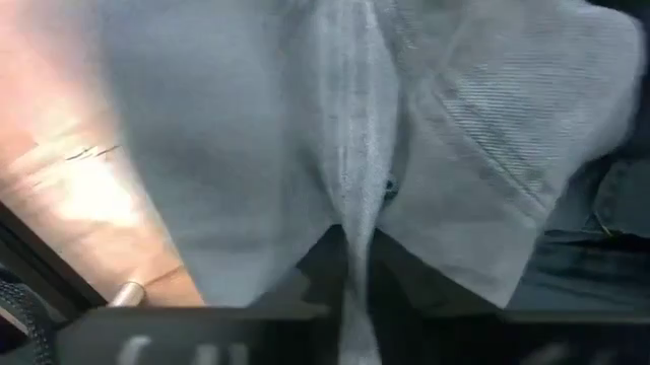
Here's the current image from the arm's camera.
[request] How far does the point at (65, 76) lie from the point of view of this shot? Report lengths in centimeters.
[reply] Somewhere near 12.5 cm.
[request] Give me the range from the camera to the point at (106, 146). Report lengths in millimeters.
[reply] Around 138 mm.
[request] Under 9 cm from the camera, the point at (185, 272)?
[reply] Nope.
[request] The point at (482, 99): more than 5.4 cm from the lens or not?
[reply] Yep.
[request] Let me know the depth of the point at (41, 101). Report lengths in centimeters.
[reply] About 12.9 cm.
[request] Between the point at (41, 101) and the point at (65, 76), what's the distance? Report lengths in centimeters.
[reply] Approximately 1.6 cm.
